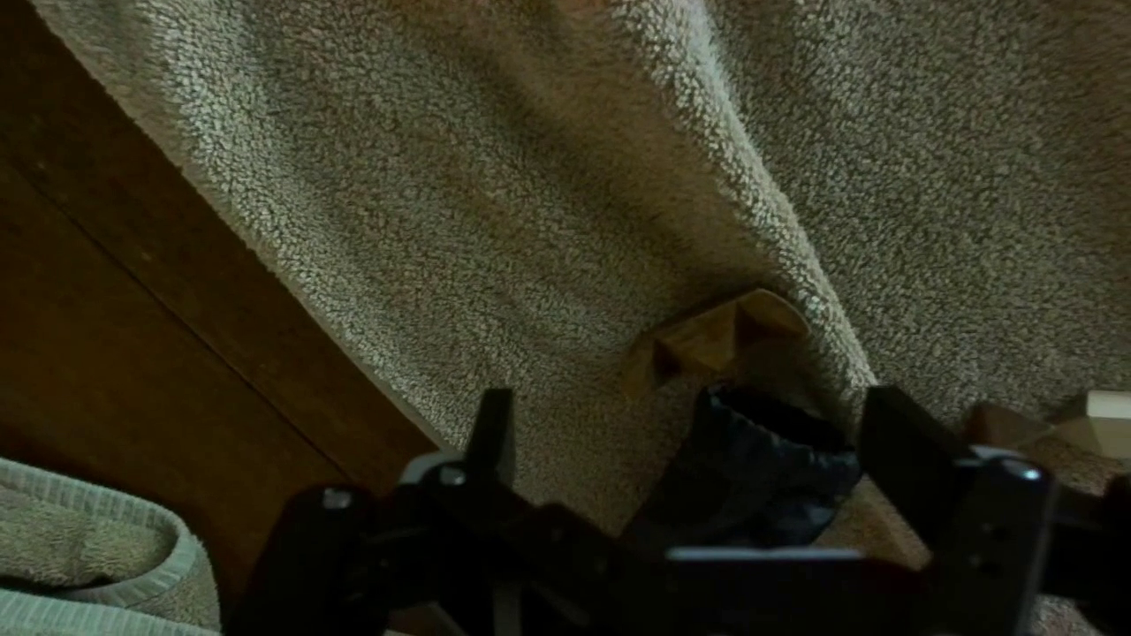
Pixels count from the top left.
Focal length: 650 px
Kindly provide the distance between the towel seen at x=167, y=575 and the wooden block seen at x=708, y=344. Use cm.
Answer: roughly 27.6 centimetres
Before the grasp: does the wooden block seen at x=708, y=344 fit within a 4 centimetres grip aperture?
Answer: yes
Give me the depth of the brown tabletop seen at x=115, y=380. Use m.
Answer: roughly 0.291 metres
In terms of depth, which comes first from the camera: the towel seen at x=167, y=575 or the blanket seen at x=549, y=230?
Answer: the blanket
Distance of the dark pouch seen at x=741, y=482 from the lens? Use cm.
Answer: roughly 24.3 centimetres
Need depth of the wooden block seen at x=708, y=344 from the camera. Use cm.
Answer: roughly 25.3 centimetres
